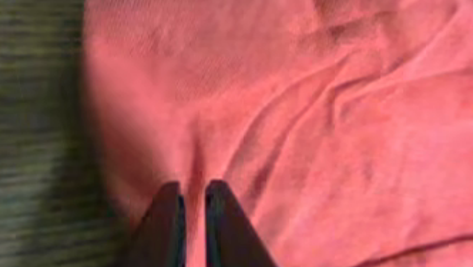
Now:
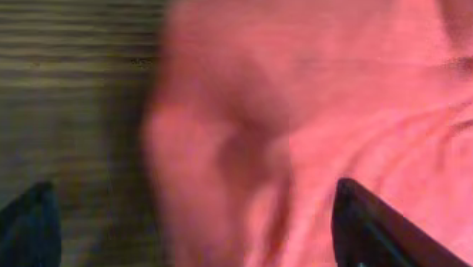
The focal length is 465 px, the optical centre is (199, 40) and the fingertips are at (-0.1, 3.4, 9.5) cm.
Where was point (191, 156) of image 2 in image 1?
[117, 124]
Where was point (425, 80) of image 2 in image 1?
[302, 46]
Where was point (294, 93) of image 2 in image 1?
[197, 62]
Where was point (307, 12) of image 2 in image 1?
out of view
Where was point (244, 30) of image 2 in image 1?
[151, 11]
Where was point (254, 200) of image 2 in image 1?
[173, 164]
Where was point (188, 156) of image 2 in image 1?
[114, 124]
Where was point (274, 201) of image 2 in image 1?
[190, 165]
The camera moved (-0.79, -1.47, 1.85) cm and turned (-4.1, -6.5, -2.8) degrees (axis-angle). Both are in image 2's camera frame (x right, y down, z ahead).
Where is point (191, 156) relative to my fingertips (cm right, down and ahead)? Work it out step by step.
Same point in image 1: (117, 124)
Lens distortion: small
Corrected for the turn = (117, 124) rotated by (4.1, 6.5, 2.8) degrees = (168, 86)
Parallax in y = 86 - 156 = -70 px
Pixels from centre = 86 - 40 = 46 px
Depth = (focal length × move down - pixels from centre × move ahead) / parallax = (465 × (-1.47) - 46 × 1.85) / (-70) = (-683.55 - 85.1) / (-70) = -768.65 / (-70) = 11.0 cm
Right of the camera = (x - centre x) × depth / focal length = (191 - 199) × 11.0 / 465 = -0.2 cm
Down from the camera = (y - centre y) × depth / focal length = (156 - 40) × 11.0 / 465 = 2.7 cm
Offset = (right, down, depth) - fingertips = (-0.2, 2.7, 11.0) - (-0.1, 3.4, 9.5) = (-0.1, -0.7, 1.5) cm
Would the fingertips close on that exact spot? no
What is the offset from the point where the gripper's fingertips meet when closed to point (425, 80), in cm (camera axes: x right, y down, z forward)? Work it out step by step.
Same point in image 1: (302, 46)
Lens distortion: small
Corrected for the turn = (302, 46) rotated by (4.1, 6.5, 2.8) degrees = (360, 19)
Parallax in x = 360 - 425 = -65 px
Pixels from centre = 360 - 199 = 161 px
Depth = (focal length × move right - pixels from centre × move ahead) / parallax = (465 × (-0.79) - 161 × 1.85) / (-65) = (-367.35 - 297.85) / (-65) = -665.2 / (-65) = 10.2 cm
Right of the camera = (x - centre x) × depth / focal length = (425 - 199) × 10.2 / 465 = 5.0 cm
Down from the camera = (y - centre y) × depth / focal length = (80 - 40) × 10.2 / 465 = 0.9 cm
Offset = (right, down, depth) - fingertips = (5.0, 0.9, 10.2) - (-0.1, 3.4, 9.5) = (5.1, -2.5, 0.7) cm
Would the fingertips close on that exact spot? no
